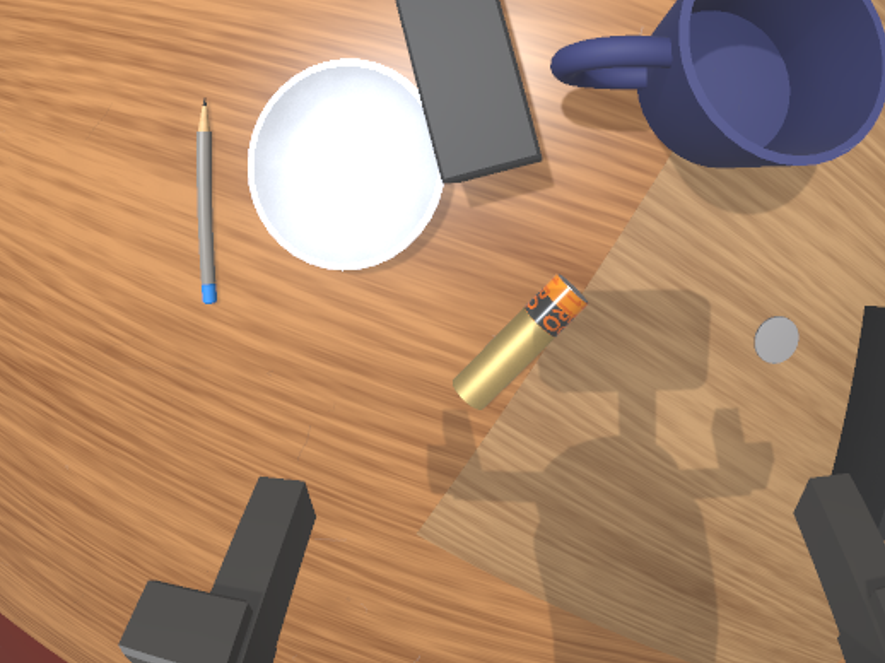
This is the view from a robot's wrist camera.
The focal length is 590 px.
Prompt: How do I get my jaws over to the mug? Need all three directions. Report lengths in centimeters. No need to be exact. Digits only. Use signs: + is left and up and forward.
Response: (-9, 7, 17)

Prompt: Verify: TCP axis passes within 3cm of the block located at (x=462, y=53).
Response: no

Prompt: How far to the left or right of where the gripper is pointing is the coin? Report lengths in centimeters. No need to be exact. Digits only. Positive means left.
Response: -11

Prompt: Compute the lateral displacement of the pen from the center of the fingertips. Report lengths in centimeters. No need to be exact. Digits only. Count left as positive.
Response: 15

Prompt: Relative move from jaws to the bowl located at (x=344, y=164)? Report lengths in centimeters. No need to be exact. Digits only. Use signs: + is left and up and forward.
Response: (8, 2, 16)

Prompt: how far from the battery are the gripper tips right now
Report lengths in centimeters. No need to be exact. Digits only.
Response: 13

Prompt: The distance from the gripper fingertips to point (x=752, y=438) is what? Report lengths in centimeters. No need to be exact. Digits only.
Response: 18

